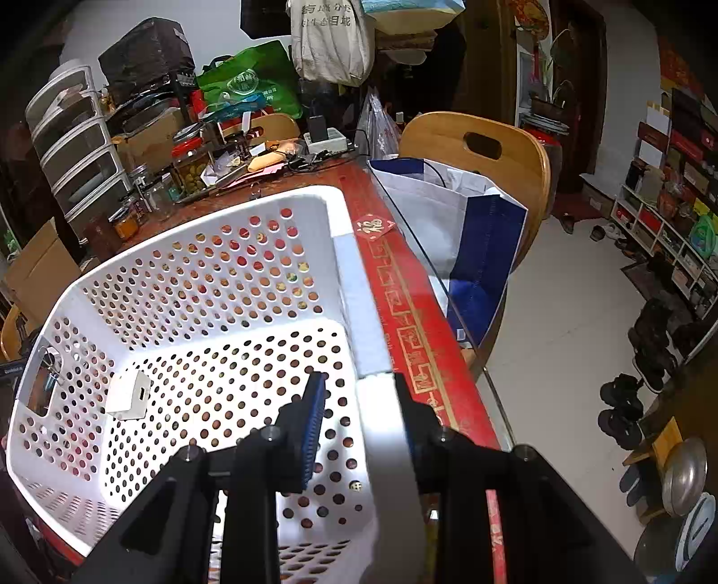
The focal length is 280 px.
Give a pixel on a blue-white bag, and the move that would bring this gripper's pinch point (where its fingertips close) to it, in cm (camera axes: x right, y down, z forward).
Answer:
(457, 225), offset (17.6, -18.3, 31.0)

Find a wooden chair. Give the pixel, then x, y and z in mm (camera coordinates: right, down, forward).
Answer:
(475, 148), at (270, -364, 501)

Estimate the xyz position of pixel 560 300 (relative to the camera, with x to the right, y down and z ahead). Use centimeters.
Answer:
(107.4, -4.6, 115.4)

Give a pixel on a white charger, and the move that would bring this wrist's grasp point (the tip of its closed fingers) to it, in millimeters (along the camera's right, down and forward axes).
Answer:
(128, 395), offset (-223, 48, 61)

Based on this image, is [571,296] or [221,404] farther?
[571,296]

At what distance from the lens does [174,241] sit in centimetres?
17.7

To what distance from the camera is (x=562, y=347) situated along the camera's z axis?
98.5cm

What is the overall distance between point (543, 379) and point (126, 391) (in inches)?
49.10

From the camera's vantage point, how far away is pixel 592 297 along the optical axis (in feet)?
3.720

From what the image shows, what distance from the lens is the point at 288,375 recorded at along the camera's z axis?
210mm

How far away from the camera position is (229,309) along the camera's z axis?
0.751 feet

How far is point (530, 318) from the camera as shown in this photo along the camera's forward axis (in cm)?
111.1

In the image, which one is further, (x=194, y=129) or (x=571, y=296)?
(x=571, y=296)

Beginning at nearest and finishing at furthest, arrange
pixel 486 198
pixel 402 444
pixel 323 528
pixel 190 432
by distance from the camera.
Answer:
pixel 402 444 < pixel 323 528 < pixel 190 432 < pixel 486 198

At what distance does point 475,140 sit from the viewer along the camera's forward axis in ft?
1.619

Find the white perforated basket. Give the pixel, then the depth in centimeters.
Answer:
[202, 269], 20.0 centimeters

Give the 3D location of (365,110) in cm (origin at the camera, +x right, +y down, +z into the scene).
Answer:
(2.9, -60.4, 67.7)

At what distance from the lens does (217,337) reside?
0.799 feet

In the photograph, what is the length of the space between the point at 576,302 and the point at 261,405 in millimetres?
1571

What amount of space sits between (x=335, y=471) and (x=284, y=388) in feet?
0.253

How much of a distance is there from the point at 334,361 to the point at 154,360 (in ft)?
0.670
